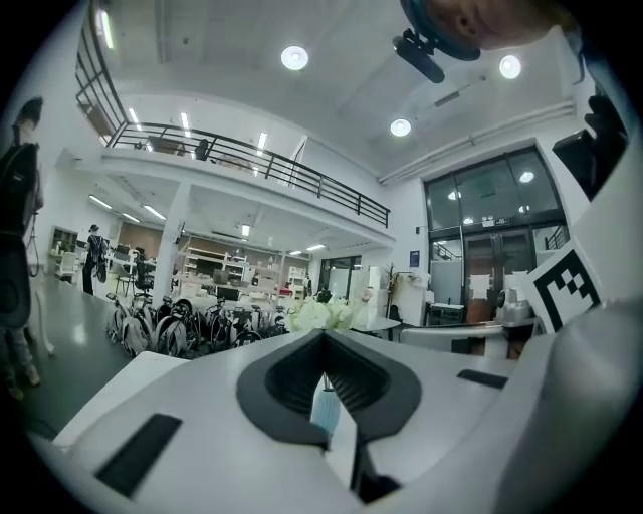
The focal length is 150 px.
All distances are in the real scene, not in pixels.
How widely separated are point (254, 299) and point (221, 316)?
138.0 cm

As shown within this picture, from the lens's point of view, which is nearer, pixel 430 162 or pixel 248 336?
pixel 248 336

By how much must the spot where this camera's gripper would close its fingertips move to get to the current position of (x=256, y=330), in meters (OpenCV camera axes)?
(-0.970, 1.058, 1.919)

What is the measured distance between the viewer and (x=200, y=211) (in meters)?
3.28

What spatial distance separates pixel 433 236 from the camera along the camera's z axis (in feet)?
11.54

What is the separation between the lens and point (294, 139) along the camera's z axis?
4.18m

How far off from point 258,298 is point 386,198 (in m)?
4.91

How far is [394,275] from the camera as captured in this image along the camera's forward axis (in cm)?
396.0

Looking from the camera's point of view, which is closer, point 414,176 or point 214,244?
point 414,176

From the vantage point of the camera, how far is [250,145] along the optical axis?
260.5 cm

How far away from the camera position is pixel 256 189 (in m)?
2.52

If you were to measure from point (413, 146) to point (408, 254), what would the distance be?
11.329 ft

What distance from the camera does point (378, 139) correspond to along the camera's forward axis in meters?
3.85

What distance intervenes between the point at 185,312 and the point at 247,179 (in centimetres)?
230.6

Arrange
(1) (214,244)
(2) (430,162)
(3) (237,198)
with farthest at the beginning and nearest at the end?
(1) (214,244) → (2) (430,162) → (3) (237,198)

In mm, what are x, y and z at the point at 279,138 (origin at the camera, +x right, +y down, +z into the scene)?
(-1365, -3906, 4152)

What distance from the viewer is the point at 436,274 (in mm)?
3320

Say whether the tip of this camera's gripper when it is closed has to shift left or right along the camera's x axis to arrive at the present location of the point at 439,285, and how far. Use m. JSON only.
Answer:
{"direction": "right", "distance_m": 2.948}

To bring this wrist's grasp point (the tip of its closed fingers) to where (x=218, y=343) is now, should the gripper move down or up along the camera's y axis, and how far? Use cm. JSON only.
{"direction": "down", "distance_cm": 96.1}

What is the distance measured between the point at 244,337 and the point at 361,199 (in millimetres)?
4240

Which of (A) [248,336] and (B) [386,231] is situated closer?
(A) [248,336]

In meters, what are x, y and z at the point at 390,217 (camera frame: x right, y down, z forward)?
(2.211, -1.258, 4.540)

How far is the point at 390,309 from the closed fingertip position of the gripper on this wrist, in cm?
441.7

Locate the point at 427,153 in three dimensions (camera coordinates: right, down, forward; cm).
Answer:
(313.3, -306.2, 342.0)

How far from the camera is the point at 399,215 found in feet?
13.97

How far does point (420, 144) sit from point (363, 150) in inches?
67.71

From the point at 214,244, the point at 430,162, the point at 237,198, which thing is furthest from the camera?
the point at 214,244
